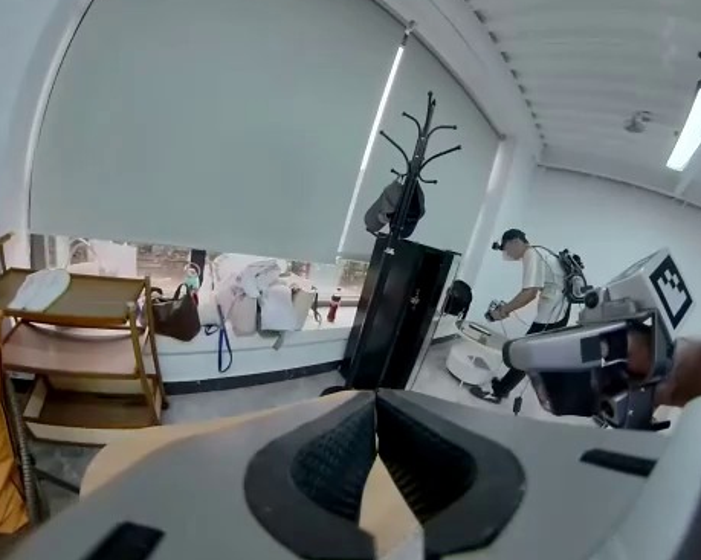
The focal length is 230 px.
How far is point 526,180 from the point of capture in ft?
7.895

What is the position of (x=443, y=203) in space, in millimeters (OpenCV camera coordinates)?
(840, -695, 1922)

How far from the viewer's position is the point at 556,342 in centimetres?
13.6

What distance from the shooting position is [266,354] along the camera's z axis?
1243mm

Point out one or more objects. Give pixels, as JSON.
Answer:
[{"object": "person", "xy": [538, 295]}]

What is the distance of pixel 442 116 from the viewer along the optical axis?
1539 millimetres

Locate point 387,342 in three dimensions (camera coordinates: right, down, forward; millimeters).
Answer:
(202, 352, 1254)

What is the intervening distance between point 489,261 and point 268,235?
2441 mm

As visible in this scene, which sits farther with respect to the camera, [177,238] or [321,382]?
[321,382]

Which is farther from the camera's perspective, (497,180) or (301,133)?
(497,180)

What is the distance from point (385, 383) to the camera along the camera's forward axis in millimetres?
1320

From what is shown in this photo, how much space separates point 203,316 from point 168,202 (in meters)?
0.557

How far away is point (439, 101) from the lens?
1.462 meters

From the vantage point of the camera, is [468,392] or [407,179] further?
[468,392]

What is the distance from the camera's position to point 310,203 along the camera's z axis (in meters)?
1.281

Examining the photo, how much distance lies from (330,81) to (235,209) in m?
0.879

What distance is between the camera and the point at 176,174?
864 millimetres

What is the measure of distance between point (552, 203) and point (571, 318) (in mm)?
1580
